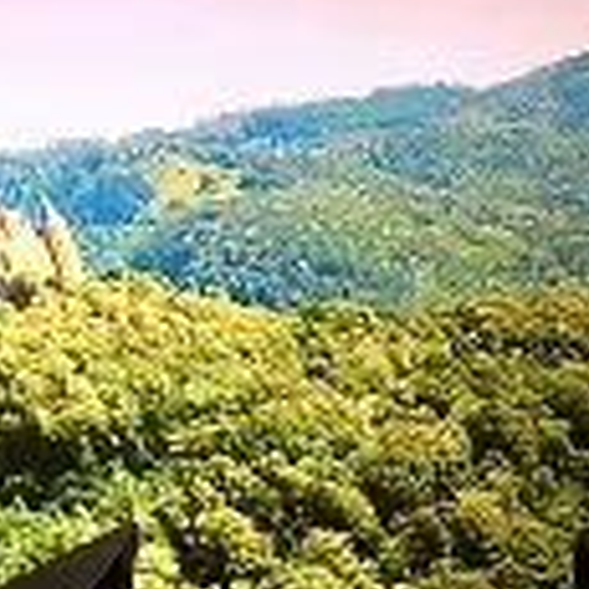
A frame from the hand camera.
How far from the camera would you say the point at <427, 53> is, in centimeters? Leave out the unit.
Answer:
67
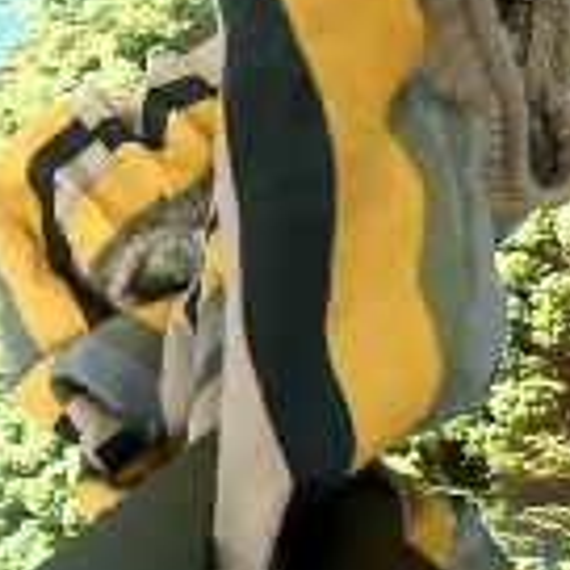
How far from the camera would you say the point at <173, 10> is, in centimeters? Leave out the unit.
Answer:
54
